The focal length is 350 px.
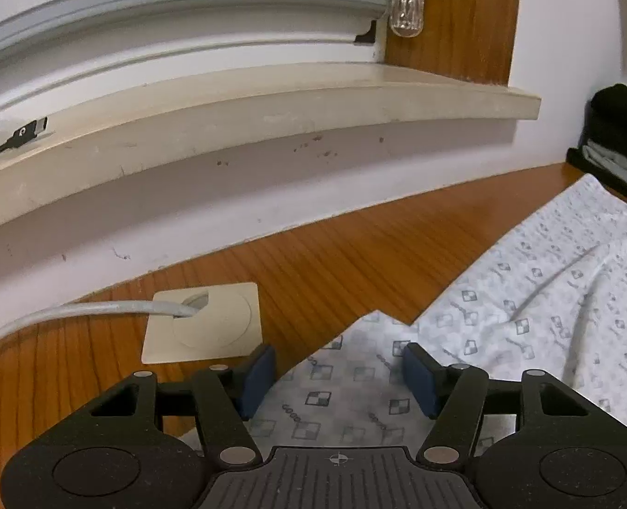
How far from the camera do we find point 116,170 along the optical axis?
13.8cm

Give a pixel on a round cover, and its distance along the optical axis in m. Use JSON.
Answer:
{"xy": [204, 323], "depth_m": 0.183}

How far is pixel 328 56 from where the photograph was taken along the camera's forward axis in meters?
0.293

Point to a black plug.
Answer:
(26, 134)

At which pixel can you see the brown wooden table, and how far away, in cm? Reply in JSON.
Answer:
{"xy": [378, 249], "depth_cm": 24.2}

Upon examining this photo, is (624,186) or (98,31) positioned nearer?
(98,31)

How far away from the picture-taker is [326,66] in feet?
0.849

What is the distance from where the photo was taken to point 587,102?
0.422 meters

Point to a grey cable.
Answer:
[77, 312]

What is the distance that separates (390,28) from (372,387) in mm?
326

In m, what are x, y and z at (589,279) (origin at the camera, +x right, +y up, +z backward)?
(0.205, -0.017, -0.199)

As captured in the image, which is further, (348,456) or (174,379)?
(174,379)

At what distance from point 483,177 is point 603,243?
6.29 inches

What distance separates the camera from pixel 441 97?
219mm

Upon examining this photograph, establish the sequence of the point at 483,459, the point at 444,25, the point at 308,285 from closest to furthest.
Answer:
the point at 483,459 < the point at 308,285 < the point at 444,25

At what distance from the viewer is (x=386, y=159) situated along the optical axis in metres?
0.275

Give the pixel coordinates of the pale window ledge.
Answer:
(285,101)

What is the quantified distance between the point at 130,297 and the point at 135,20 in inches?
7.87

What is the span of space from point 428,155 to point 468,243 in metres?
0.095

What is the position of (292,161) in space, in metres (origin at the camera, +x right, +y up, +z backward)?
(-0.015, 0.064, -0.234)

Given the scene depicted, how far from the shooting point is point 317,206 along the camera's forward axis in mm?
264

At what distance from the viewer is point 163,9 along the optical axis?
19.0 cm
